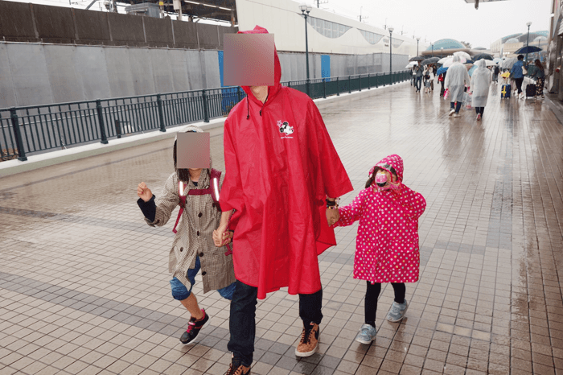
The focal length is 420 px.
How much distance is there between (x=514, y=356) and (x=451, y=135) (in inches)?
346

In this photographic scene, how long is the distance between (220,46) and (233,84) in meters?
23.1

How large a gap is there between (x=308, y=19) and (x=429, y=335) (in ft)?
111

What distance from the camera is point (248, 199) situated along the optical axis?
2312mm

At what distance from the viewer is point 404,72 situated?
131ft

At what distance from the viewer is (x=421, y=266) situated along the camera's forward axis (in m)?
3.97

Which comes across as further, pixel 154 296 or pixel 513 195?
pixel 513 195

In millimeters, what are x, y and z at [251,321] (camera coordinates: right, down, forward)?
(-179, 796, 2486)

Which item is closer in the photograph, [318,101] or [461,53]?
[461,53]

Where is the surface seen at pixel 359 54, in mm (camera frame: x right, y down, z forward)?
(8441, -14477, 45469)

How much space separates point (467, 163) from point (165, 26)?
1629cm

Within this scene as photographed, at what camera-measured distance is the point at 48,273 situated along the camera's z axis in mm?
4301

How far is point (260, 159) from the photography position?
228cm

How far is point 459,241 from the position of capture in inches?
176

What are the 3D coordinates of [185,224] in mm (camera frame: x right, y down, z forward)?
(-646, 251, 2811)

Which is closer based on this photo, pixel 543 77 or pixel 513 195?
pixel 513 195

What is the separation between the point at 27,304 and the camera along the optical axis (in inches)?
146

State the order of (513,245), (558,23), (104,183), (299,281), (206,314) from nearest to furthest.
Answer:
1. (299,281)
2. (206,314)
3. (513,245)
4. (104,183)
5. (558,23)

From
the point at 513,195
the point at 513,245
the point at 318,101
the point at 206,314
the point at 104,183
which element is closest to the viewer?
the point at 206,314

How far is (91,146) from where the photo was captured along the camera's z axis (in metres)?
11.0

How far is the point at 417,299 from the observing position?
3426 millimetres

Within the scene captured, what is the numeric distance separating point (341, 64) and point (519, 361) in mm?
39742

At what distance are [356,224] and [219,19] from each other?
31.0 m
